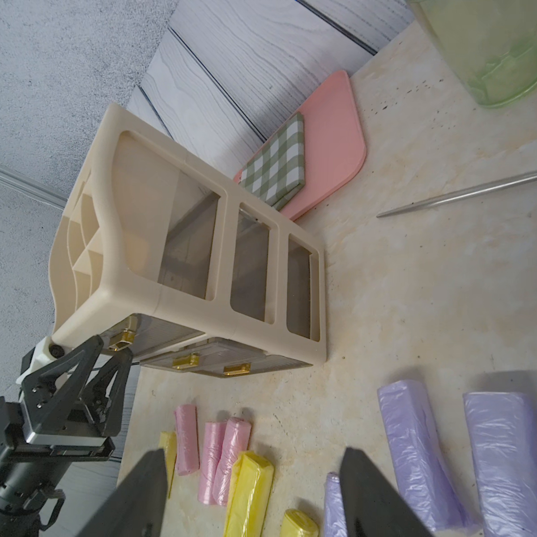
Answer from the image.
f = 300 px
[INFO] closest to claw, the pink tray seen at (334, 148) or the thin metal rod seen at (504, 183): the thin metal rod
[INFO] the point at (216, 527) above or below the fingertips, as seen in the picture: below
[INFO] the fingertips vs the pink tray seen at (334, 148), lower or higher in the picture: lower
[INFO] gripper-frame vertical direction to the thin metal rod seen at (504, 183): up
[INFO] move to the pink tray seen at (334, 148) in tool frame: right: 4.4 inches, up: 2.2 inches, forward: 16.4 inches
